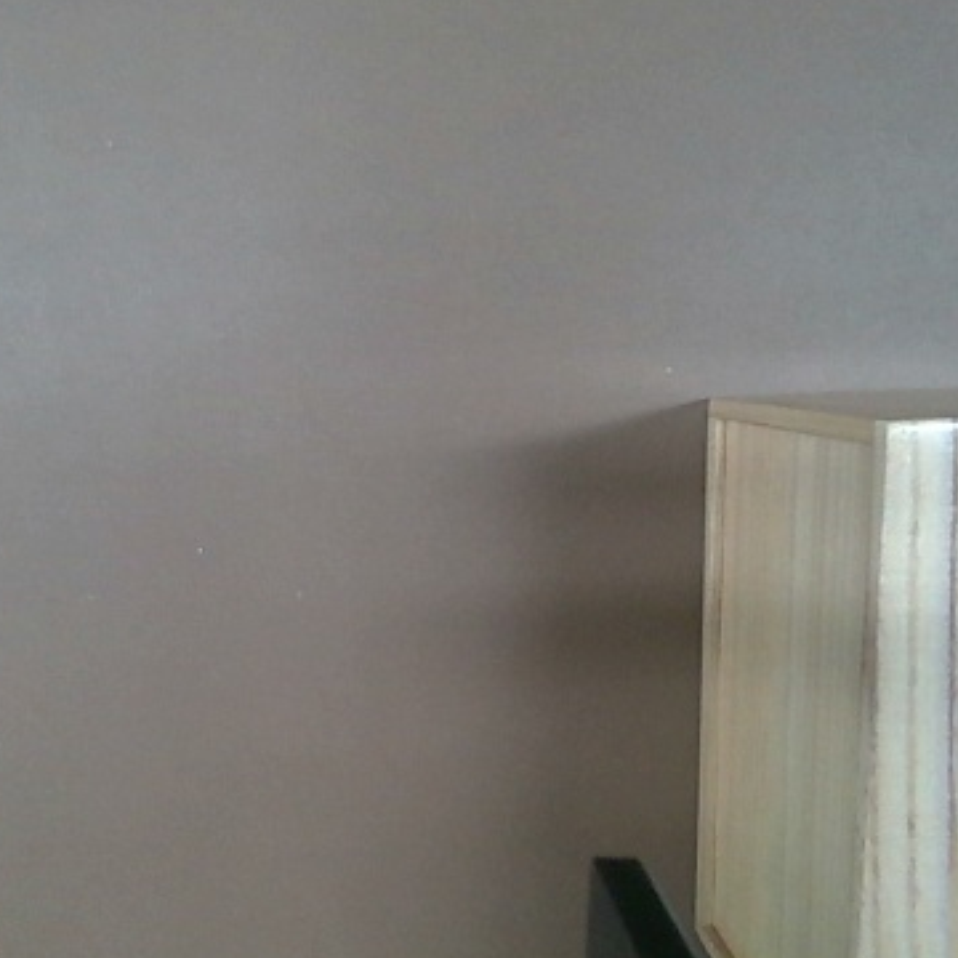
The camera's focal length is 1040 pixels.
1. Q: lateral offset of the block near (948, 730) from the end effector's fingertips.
The off-center distance of the block near (948, 730) from the gripper centerline is 25.7 cm right.
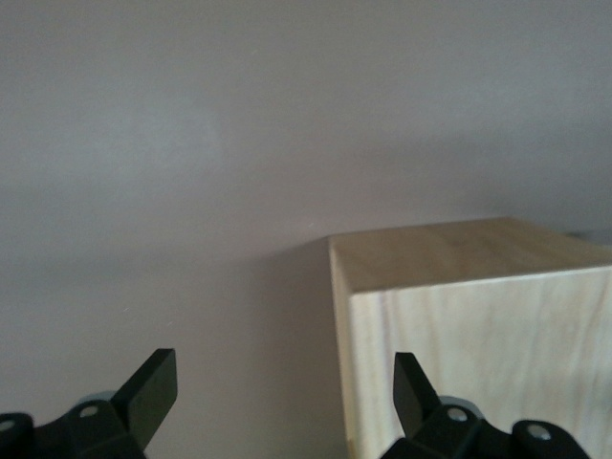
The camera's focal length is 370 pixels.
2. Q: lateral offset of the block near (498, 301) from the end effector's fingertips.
The off-center distance of the block near (498, 301) from the gripper centerline is 17.5 cm right.
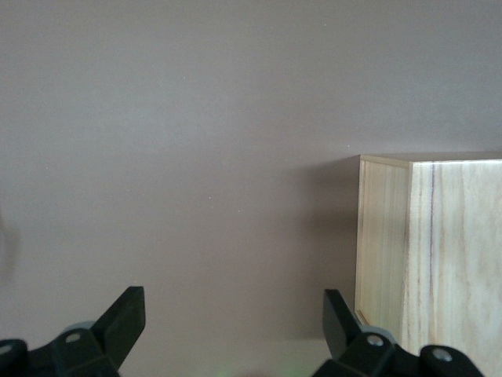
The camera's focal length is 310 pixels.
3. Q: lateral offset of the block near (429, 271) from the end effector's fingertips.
The off-center distance of the block near (429, 271) from the gripper centerline is 25.9 cm right.
